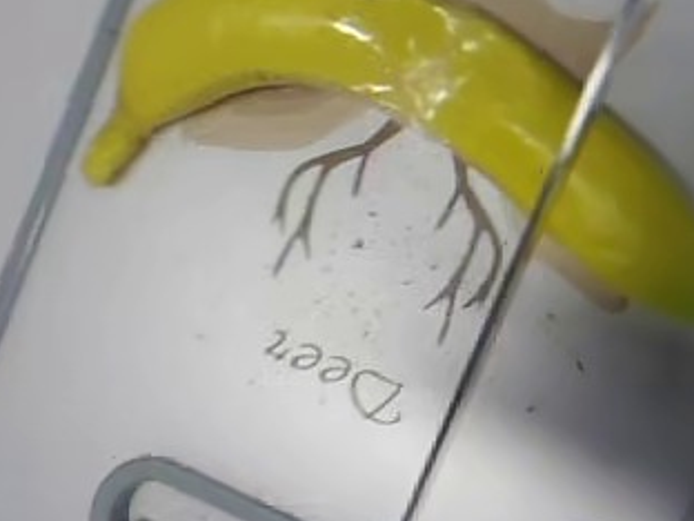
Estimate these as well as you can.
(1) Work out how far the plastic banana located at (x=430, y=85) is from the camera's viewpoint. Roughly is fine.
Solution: about 285 millimetres
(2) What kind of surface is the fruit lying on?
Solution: It is lying on a pale, smooth surface with a drawing and the word "Deer" on it.
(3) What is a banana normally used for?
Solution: Eating as a fruit
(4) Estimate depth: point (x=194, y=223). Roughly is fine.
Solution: about 329 millimetres
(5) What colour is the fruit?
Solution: Mostly yellow
